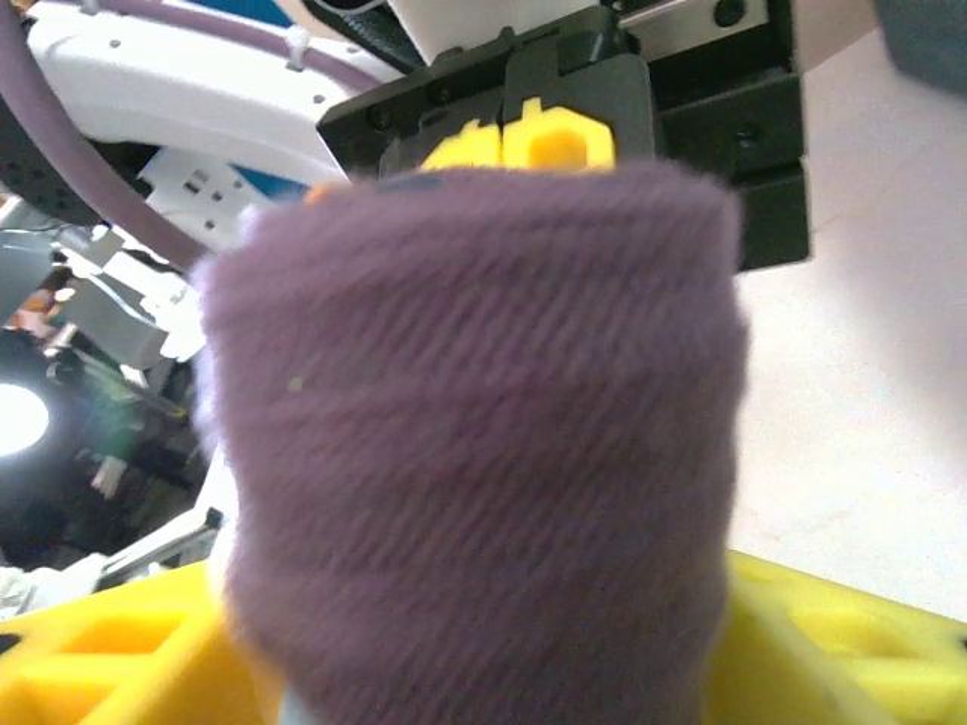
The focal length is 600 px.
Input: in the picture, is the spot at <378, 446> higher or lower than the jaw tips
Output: higher
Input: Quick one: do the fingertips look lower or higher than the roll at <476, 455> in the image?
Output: lower
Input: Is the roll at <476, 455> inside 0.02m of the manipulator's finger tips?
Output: no
